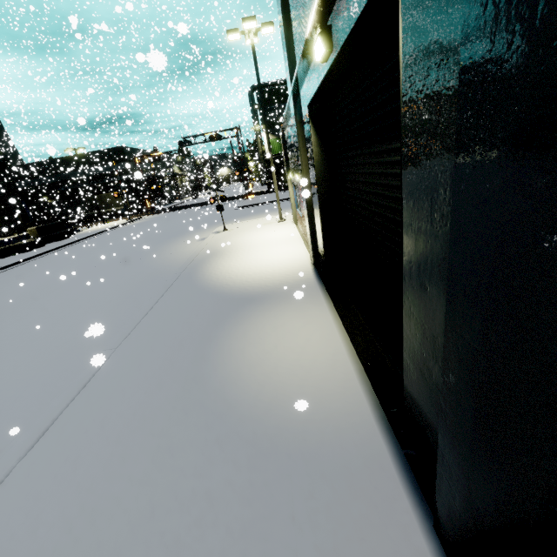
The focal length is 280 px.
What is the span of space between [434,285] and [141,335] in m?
6.52

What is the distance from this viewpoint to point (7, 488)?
3.48m

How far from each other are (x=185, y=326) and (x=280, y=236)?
835cm

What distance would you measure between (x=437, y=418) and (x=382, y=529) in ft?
3.63

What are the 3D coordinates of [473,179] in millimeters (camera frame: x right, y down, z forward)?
(881, -447, 1261)

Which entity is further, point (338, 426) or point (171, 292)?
point (171, 292)

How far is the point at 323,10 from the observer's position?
3.46 m

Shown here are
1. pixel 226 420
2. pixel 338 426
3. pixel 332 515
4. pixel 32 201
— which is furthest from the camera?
pixel 32 201

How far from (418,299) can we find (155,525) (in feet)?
11.2

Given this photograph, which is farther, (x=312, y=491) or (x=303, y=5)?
(x=303, y=5)

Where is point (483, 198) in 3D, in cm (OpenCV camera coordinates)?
(90, -35, 122)

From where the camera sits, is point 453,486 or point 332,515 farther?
point 332,515

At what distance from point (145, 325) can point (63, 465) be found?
3739 mm

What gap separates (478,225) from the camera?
1.28 m

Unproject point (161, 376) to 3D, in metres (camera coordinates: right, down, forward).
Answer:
(-2.14, 1.79, 5.08)

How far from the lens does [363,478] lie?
9.54 feet

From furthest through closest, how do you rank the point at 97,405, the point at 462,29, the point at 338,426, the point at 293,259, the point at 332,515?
the point at 293,259 > the point at 97,405 > the point at 338,426 > the point at 332,515 > the point at 462,29

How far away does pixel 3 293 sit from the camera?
13.7 meters

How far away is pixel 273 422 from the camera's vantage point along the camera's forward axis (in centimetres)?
374

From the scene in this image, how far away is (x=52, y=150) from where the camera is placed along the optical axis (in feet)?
25.8

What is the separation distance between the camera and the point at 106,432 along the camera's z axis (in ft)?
13.3

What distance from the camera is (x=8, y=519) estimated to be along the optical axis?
3.13 metres

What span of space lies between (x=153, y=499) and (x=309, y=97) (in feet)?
24.1
